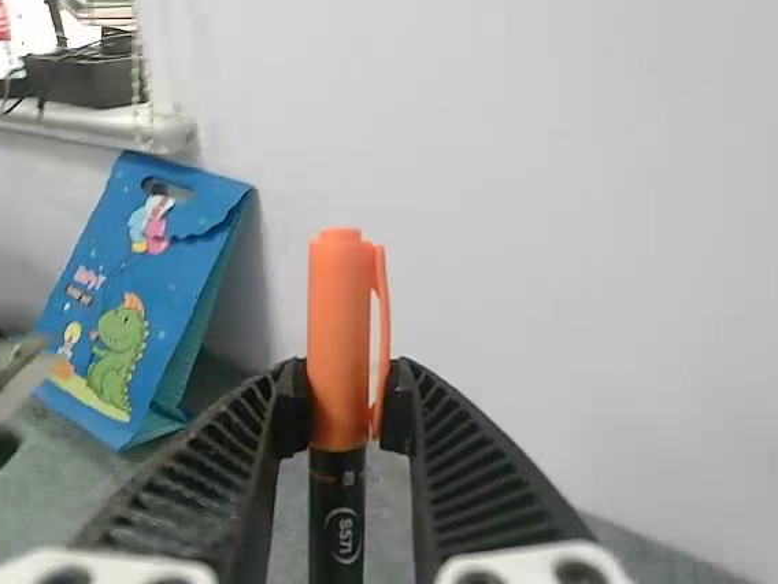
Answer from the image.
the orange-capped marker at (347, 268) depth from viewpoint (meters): 0.116
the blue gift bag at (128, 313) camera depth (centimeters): 59.1
